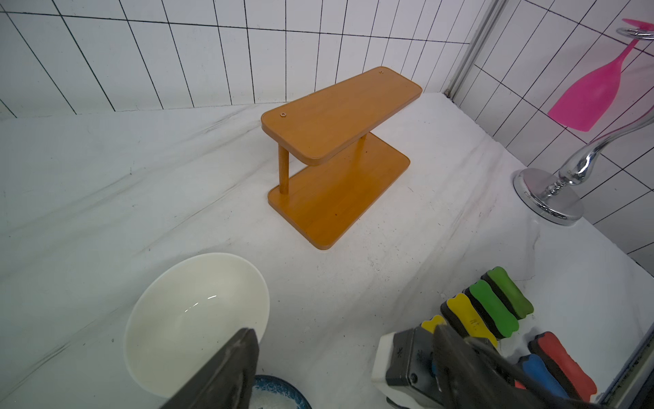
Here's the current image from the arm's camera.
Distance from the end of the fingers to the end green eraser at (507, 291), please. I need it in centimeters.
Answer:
35.7 centimeters.
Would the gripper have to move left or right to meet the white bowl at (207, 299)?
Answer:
Left.
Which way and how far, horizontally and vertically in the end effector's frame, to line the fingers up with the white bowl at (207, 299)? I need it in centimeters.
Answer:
Left 15.6 centimeters, then down 13.0 centimeters.
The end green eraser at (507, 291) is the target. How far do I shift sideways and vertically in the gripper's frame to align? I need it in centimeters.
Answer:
Right 25.1 centimeters, then down 17.3 centimeters.
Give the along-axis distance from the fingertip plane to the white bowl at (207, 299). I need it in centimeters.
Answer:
13.5 centimeters.
